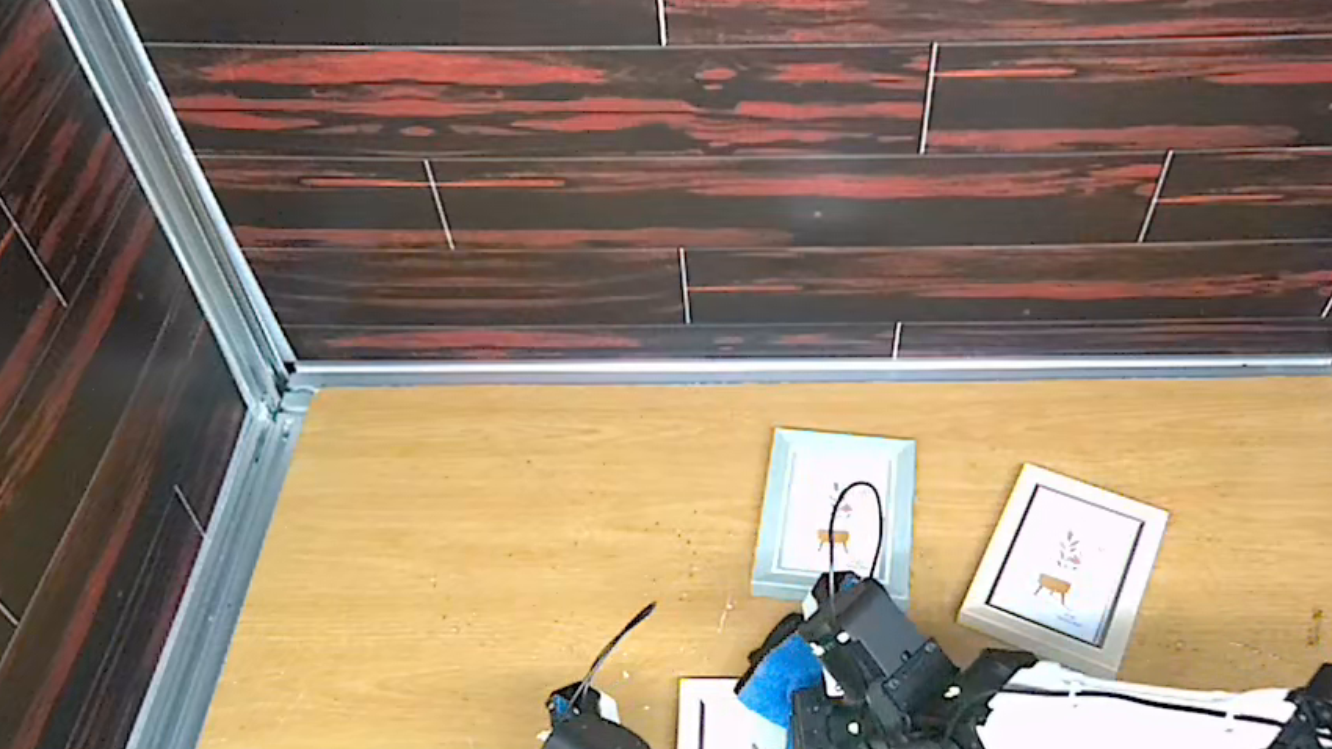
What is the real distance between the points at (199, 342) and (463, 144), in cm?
35.2
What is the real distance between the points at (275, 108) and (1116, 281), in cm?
81.7
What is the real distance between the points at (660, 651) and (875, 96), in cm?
51.7
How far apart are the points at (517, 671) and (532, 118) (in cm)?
48.8
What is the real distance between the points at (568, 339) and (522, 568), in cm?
28.3
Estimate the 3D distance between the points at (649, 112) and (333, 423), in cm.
49.4
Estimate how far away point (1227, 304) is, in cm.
120.3
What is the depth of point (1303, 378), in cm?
122.8
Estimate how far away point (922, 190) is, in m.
1.075
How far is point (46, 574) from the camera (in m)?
0.895
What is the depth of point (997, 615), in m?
1.016
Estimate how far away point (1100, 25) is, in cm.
94.1
